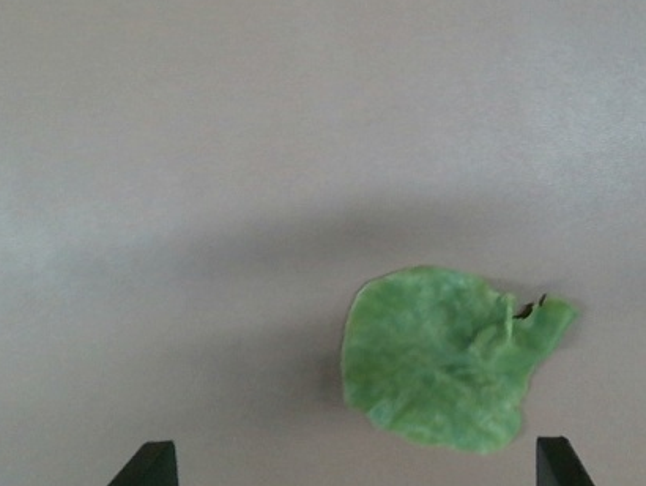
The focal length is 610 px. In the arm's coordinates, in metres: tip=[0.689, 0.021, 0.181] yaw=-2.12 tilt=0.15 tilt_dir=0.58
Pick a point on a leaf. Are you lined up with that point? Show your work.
Leaf: pixel (443, 357)
Spot straight below the gripper: (421, 311)
Gap right in the picture: about 0.013 m
Gap up in the picture: about -0.026 m
Picture right, in the arm's axes = (cos(yaw), sin(yaw)) = (cos(-2.12), sin(-2.12)) = (-0.522, -0.853)
Picture up, in the arm's axes = (-sin(yaw), cos(yaw)) = (0.853, -0.522)
Move = gap right * picture right + gap up * picture up = 0.013 * (-0.522, -0.853) + (-0.026) * (0.853, -0.522) = (-0.029, 0.002) m
Target = tip + move = (0.689, 0.021) + (-0.029, 0.002) = (0.660, 0.023) m
Distance to move = sqrt((-0.029)^2 + 0.002^2) = 0.029 m
Lined up (within 0.02 m)? 0.029 >= 0.02, so no
